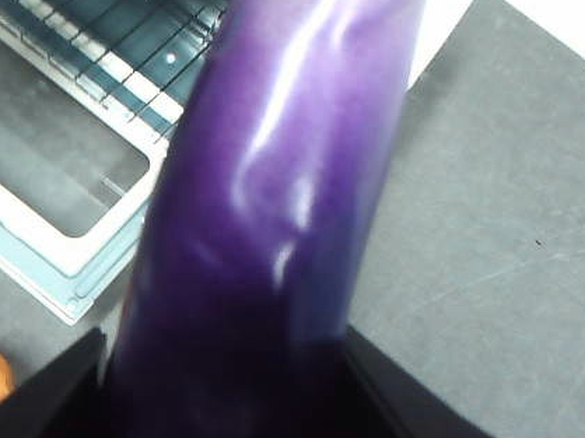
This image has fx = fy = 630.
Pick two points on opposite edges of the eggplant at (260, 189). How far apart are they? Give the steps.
True size ≈ 3.2 cm
Edge pixels: (161, 169), (373, 212)
Size in the image = √((373 − 161)² + (212 − 169)²) = 216 px
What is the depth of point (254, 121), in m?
0.085
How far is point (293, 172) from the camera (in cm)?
8.4
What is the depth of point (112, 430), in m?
0.094
